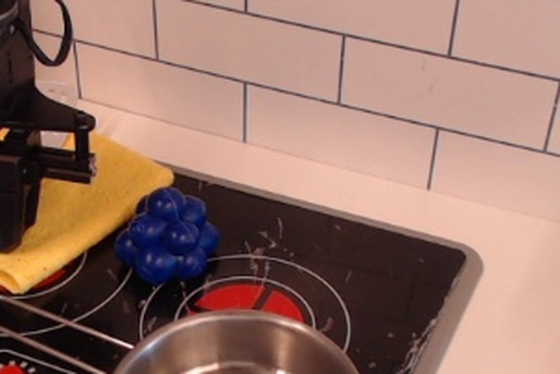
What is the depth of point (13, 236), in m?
0.50
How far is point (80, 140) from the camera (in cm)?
47.5
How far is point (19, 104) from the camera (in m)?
0.48
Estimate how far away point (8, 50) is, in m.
0.46
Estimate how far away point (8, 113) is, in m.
0.47
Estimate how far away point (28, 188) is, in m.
0.49
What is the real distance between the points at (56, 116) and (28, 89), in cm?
2.9
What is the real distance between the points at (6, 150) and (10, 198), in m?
0.02
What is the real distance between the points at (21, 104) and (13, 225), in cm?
5.3
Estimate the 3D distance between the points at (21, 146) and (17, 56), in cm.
3.8
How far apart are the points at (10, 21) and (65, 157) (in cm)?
6.3
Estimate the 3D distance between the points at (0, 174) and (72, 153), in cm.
3.2
